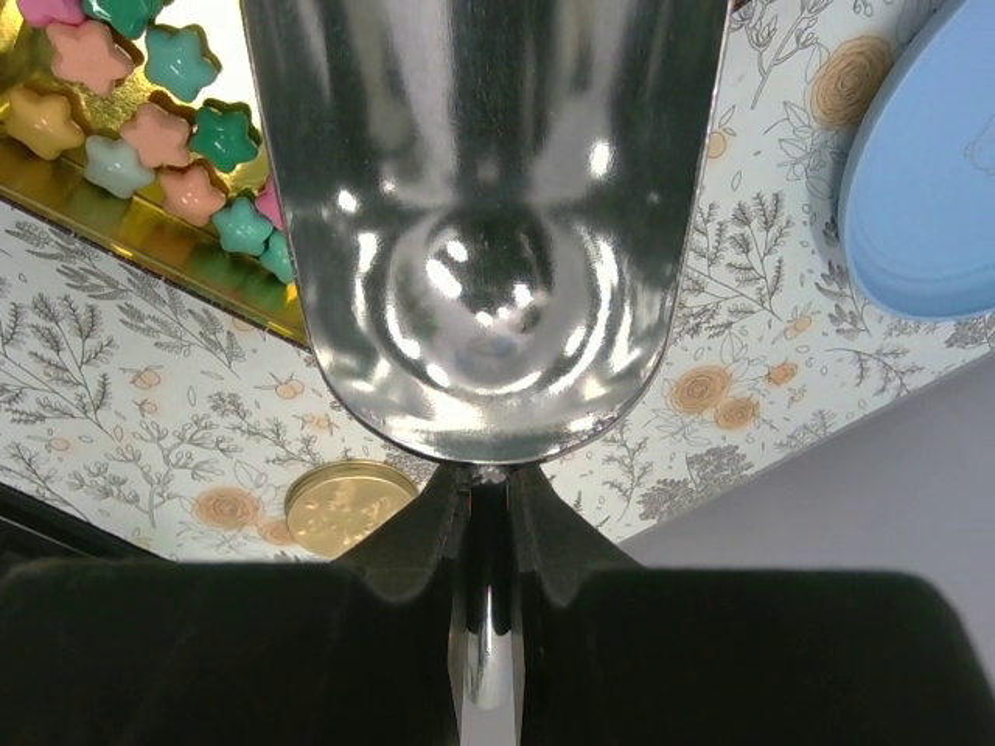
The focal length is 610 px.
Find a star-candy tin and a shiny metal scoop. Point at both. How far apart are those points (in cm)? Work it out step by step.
Star-candy tin: pixel (171, 202), depth ≈ 23.6 cm
Shiny metal scoop: pixel (481, 218), depth ≈ 9.3 cm
Gap in the image plane ≈ 13.2 cm
Depth gap = 23.6 − 9.3 = 14.3 cm
Distance = √(gap in the image plane² + depth gap²) = √(13.2² + 14.3²) = 19.5 cm
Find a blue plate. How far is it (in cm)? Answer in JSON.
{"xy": [933, 171], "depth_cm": 30.4}
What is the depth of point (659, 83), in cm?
8.3
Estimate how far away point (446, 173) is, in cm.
8.9
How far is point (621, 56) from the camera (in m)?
0.080
